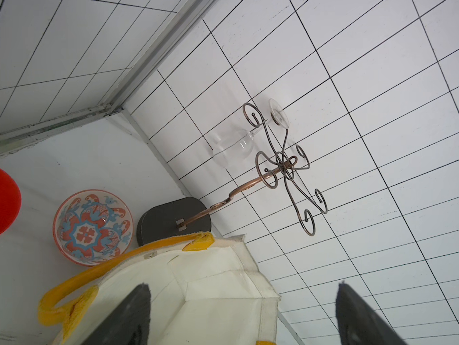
With the gripper as reference, the patterned bowl seen at x=93, y=226 sits to the left.
The gripper's remaining advance to be level with the patterned bowl seen at x=93, y=226 is 25.8 centimeters.
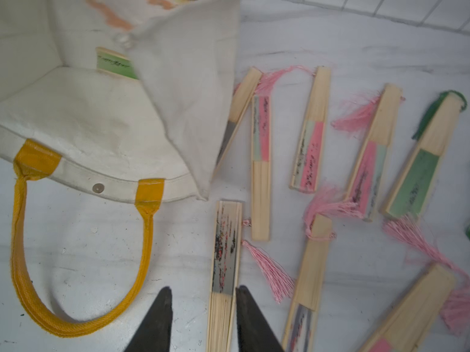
With the gripper as reference, the green fan sits to the left.
The gripper's remaining advance to be level with the green fan is 30.1 centimeters.
